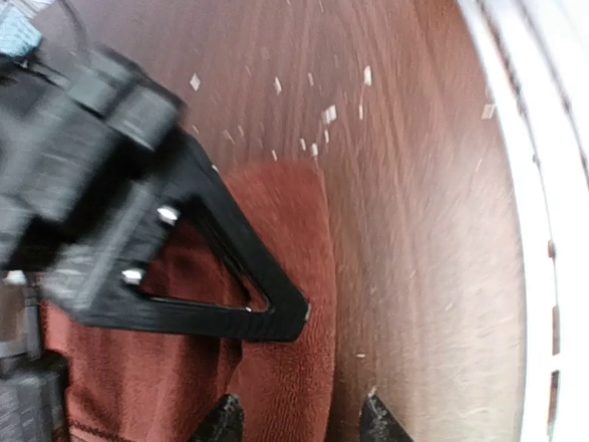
**From where this photo was taken, how far away is point (160, 205)? [metres] Round it.**
0.09 m

**Tell me whether point (264, 9) is closer to the camera than point (118, 435). Return a boolean.**
false

**need distance point (431, 252) to point (264, 9)
[metres] Round it.**
0.21 m

**Of point (495, 430) and point (236, 184), which has the smaller depth?**
point (495, 430)

**How long would a straight line from point (495, 430) to point (160, 205) be? [metres] Round it.**
0.16 m

**How far does point (582, 185) lie from the point of view of this shot? [metres] Round it.**
0.12 m

**How far is point (236, 184) located from point (118, 435)? [metres] Round it.**
0.16 m

**What's the depth of point (431, 252) in this frame? [metres] Round it.**
0.14 m

